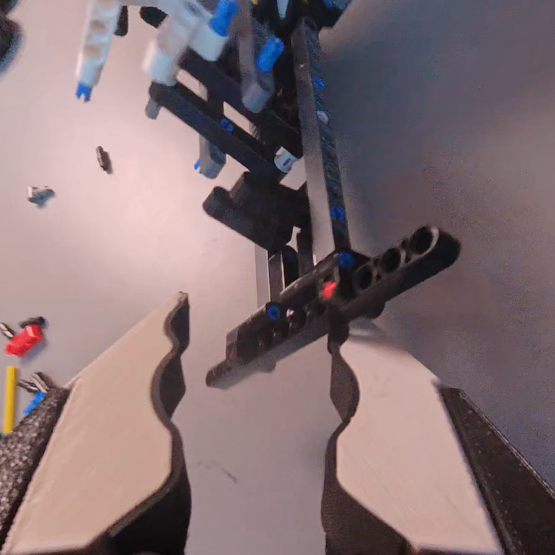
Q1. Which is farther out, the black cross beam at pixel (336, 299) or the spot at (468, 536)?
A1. Of the black cross beam at pixel (336, 299) and the spot at (468, 536), the more distant from the viewpoint is the black cross beam at pixel (336, 299).

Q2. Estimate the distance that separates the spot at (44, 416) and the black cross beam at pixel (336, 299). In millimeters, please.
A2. The straight-line distance between the spot at (44, 416) and the black cross beam at pixel (336, 299) is 72 mm.

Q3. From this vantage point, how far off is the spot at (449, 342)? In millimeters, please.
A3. The distance between the camera and the spot at (449, 342) comes out to 161 mm.

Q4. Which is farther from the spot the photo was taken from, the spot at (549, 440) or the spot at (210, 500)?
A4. Of the spot at (549, 440) and the spot at (210, 500), the more distant from the viewpoint is the spot at (210, 500).

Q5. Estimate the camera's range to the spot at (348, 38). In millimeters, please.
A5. From where the picture was taken, the spot at (348, 38) is about 230 mm away.

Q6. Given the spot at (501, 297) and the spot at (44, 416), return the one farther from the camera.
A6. In this photo, of the spot at (501, 297) and the spot at (44, 416), the more distant one is the spot at (501, 297).

